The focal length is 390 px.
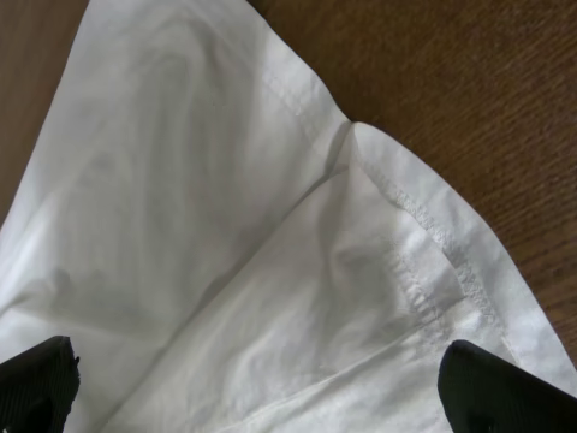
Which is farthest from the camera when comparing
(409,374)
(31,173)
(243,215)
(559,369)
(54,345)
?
(31,173)

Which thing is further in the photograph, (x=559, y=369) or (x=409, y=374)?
(x=409, y=374)

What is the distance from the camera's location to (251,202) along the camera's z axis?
0.644ft

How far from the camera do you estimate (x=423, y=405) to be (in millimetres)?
168

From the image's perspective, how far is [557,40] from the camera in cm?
13.5

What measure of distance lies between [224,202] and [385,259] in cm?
8.7

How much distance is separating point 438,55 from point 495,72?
0.021 m

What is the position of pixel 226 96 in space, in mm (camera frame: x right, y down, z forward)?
(-32, -61, 197)

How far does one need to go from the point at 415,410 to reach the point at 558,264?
0.082 m

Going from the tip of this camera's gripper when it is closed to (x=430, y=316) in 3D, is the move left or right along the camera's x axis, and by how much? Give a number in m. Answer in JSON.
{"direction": "right", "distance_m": 0.065}

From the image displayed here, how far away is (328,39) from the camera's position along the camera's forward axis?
0.170 m

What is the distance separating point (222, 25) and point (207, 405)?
0.690 ft

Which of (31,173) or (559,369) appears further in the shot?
(31,173)

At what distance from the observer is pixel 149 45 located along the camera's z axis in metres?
0.217

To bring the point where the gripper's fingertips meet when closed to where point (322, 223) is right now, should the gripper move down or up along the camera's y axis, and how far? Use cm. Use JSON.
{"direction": "up", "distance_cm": 3.2}

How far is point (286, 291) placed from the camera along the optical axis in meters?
0.192

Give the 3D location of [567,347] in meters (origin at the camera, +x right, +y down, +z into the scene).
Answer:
(0.097, 0.046, 0.143)

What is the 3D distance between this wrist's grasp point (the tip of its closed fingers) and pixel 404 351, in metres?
0.096

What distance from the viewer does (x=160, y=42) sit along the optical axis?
0.700 feet

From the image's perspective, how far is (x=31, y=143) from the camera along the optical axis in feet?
0.937

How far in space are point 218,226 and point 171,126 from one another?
6.4 cm

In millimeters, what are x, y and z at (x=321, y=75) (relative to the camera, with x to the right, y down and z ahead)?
(14, -62, 173)

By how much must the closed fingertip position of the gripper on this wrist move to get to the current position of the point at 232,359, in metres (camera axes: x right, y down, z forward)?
(-0.023, 0.044, 0.118)

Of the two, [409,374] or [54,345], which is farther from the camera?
[409,374]

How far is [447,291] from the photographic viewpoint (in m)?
0.159

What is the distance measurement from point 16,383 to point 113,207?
194 mm

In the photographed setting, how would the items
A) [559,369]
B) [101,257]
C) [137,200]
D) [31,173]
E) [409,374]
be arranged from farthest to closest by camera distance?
[31,173] → [101,257] → [137,200] → [409,374] → [559,369]
